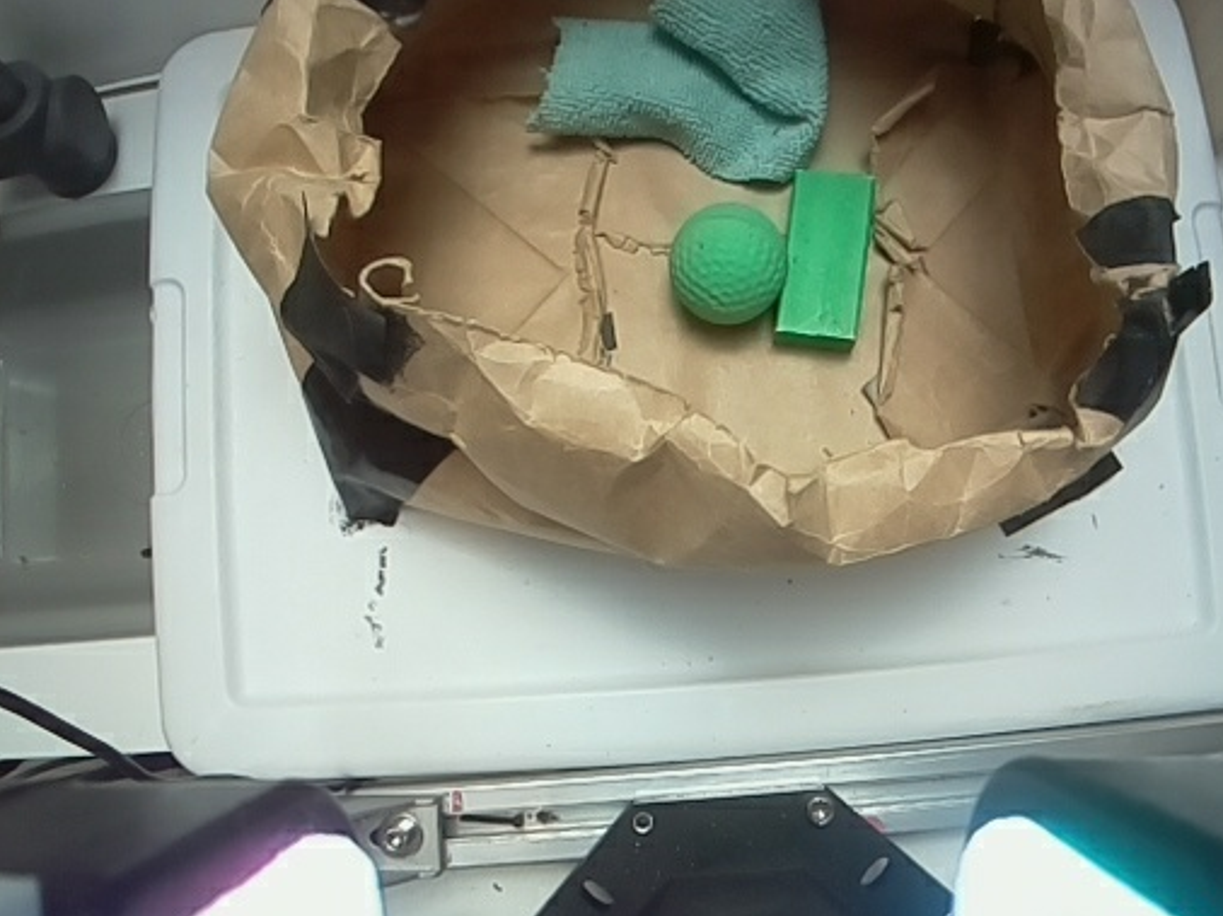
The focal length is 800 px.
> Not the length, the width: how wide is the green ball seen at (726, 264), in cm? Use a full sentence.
The green ball seen at (726, 264) is approximately 3.8 centimetres in width.
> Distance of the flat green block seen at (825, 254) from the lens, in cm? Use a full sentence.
Along the camera's viewing axis, the flat green block seen at (825, 254) is 27.3 centimetres out.
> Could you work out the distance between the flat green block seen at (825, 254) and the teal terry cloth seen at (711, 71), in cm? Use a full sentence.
Taking depth into account, the flat green block seen at (825, 254) and the teal terry cloth seen at (711, 71) are 7.8 centimetres apart.
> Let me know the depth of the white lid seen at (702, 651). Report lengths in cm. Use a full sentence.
From the lens, the white lid seen at (702, 651) is about 28.3 centimetres away.
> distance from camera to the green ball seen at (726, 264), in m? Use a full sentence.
The distance from the camera to the green ball seen at (726, 264) is 0.261 metres.
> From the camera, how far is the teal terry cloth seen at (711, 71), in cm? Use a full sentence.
The distance from the camera to the teal terry cloth seen at (711, 71) is 27.7 centimetres.
